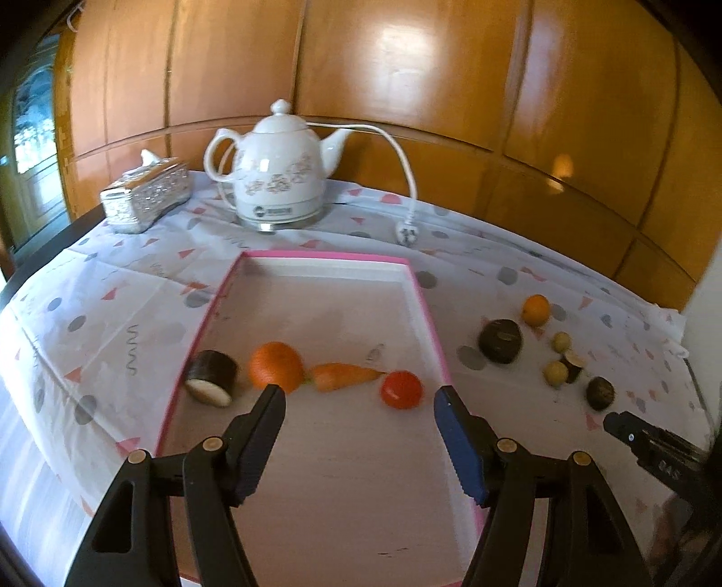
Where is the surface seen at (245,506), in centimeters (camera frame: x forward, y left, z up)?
(12.9, 6.9, -11.7)

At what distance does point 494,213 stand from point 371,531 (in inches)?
20.79

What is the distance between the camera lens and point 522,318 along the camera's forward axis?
0.310 m

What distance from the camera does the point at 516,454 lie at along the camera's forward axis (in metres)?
0.065

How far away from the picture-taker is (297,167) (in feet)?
1.111

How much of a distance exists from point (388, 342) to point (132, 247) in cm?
42.9

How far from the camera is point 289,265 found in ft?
0.970

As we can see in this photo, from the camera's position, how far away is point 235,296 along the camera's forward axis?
26.1cm

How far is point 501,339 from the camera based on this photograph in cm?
24.2

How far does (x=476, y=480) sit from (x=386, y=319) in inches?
8.20

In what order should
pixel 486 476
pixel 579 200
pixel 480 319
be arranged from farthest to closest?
pixel 579 200 > pixel 480 319 > pixel 486 476

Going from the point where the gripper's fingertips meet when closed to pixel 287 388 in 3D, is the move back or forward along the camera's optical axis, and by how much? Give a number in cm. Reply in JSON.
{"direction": "forward", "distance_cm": 4.8}

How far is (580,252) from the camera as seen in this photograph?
17.30 inches

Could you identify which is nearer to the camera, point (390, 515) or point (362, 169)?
point (390, 515)

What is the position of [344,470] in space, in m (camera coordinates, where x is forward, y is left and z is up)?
(0.158, 0.009, -0.100)

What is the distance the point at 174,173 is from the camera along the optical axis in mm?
404

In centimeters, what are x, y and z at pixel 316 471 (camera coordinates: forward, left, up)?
(15.5, 2.7, -10.0)

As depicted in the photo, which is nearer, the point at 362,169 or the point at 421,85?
the point at 421,85

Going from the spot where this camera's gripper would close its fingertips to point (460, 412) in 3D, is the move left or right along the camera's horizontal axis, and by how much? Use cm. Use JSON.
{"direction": "right", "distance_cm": 3.7}

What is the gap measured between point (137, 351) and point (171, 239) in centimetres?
23.4

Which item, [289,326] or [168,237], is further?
[168,237]

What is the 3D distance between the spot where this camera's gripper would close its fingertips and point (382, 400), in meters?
0.079

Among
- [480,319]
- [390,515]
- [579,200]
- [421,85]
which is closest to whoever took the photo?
[390,515]

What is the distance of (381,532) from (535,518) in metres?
0.121

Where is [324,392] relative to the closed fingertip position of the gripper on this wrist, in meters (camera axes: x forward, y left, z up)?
(0.070, 0.025, -0.023)

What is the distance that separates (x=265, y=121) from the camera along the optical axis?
317mm

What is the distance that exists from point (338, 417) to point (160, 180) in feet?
1.688
